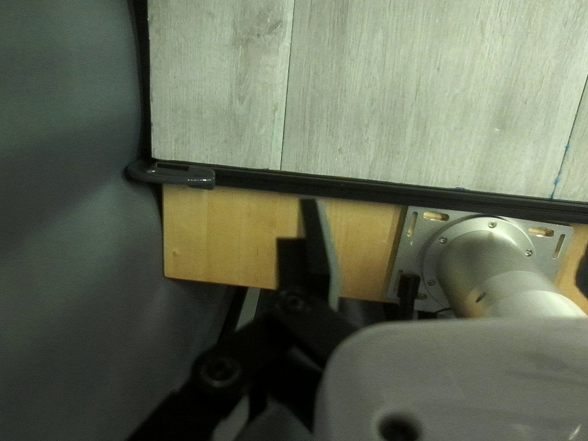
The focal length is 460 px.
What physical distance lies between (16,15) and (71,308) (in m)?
0.24

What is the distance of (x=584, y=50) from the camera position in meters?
0.48

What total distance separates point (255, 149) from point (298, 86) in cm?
8.6

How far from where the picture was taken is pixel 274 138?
1.745 feet

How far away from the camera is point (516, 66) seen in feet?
1.62

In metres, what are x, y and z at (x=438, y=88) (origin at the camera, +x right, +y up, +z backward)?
(0.153, 0.141, -0.504)

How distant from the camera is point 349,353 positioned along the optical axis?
0.257ft

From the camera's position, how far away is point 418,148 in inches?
20.72

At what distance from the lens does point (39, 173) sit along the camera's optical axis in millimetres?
356

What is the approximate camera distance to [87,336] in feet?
1.38

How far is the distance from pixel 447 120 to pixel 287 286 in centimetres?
45.3

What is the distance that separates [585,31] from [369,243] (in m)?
0.31

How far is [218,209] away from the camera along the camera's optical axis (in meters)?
0.57

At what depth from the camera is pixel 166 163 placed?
53.8 cm

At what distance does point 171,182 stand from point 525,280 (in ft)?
1.20

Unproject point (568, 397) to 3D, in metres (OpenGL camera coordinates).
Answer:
(0.040, -0.026, -0.071)

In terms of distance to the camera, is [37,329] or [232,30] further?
[232,30]

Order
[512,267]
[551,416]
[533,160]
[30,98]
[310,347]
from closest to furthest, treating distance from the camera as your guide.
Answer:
[551,416] < [310,347] < [30,98] < [512,267] < [533,160]

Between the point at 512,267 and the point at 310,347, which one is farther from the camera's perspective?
the point at 512,267

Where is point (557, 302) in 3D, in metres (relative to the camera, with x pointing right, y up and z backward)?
(0.203, -0.063, -0.370)

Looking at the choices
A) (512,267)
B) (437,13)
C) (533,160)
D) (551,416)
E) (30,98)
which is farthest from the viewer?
(533,160)

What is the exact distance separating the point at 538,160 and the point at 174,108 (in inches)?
16.13

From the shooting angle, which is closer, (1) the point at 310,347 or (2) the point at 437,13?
(1) the point at 310,347
